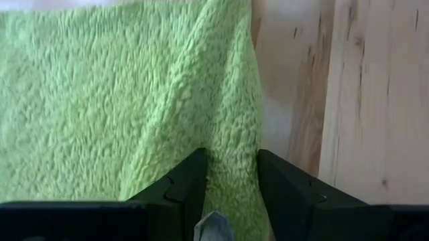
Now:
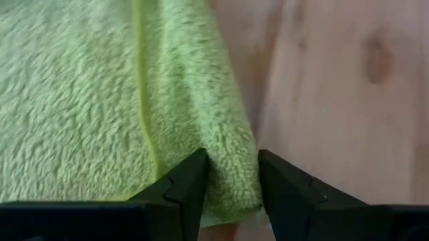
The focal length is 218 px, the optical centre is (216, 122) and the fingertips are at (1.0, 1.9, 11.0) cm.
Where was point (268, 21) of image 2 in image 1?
[319, 20]
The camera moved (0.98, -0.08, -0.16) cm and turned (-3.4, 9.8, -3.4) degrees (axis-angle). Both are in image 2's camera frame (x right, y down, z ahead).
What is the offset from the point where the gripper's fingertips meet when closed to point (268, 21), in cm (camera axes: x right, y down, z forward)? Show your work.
Same point in image 1: (319, 20)
Lens distortion: small
With the camera's turn undone = (319, 20) rotated by (3.4, -9.8, 3.4) degrees = (284, 16)
Shift in x = 284 - 268 = 16 px
Pixels from centre = 284 - 216 = 68 px
Depth = (focal length * move right - pixels from centre * move ahead) / shift = (218 * 0.98 - 68 * (-0.16)) / 16 = (213.64 - (-10.88)) / 16 = 224.52 / 16 = 14.0 cm
Right of the camera = (x - centre x) * depth / focal length = (268 - 216) * 14.0 / 218 = 3.3 cm
Down from the camera = (y - centre y) * depth / focal length = (21 - 122) * 14.0 / 218 = -6.5 cm
From the fingertips = (right, down, depth) - fingertips = (3.3, -6.5, 14.0) - (1.0, 1.9, 11.0) = (2.3, -8.4, 3.0) cm
Between the fingers? no
